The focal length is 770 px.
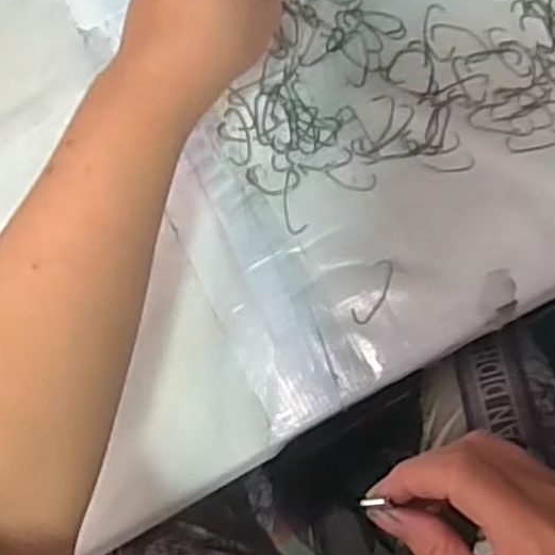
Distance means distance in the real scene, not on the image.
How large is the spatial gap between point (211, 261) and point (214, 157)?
6.4cm

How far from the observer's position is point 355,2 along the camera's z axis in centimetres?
47.5

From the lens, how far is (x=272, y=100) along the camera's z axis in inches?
18.63

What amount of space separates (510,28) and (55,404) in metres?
0.334

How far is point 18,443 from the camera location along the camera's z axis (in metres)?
0.303

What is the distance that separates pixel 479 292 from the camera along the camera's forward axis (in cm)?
42.8

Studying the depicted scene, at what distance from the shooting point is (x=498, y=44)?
45.5cm

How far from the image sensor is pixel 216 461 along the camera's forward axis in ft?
1.450

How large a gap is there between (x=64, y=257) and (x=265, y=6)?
14.4 cm

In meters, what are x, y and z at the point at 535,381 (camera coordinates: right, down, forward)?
(0.209, 0.084, 0.598)

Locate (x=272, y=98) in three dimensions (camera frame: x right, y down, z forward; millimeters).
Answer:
(-1, -108, 473)

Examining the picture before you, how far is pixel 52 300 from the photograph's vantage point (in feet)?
1.024

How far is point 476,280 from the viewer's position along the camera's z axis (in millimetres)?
429

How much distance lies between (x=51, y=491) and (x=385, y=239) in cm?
22.7

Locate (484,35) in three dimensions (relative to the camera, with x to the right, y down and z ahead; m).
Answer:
(0.126, -0.146, 0.459)

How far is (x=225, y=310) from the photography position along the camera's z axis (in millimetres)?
456
